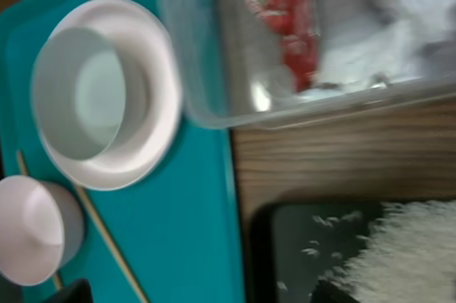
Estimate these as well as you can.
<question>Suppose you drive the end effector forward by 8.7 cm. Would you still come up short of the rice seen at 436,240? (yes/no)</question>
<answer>yes</answer>
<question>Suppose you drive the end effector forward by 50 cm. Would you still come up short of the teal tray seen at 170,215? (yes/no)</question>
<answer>no</answer>
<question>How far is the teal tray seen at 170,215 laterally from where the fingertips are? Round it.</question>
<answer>3 cm to the left</answer>
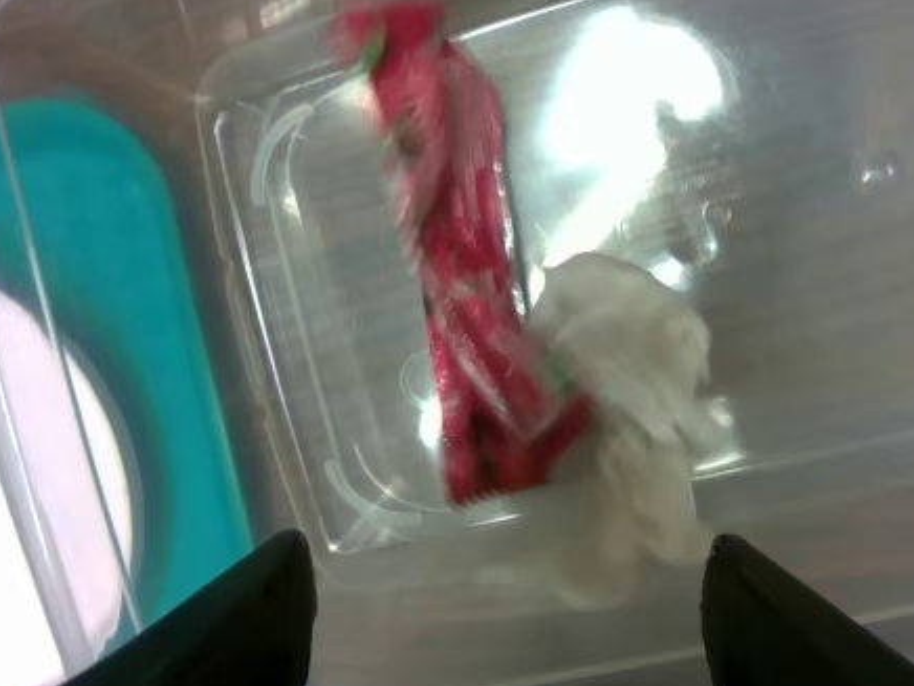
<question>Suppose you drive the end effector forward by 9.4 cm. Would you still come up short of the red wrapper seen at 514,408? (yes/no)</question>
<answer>yes</answer>
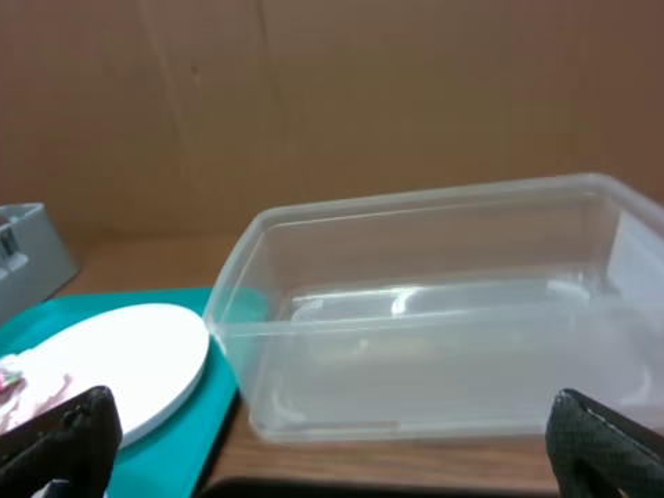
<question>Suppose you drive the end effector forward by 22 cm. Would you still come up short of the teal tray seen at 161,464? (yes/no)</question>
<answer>no</answer>
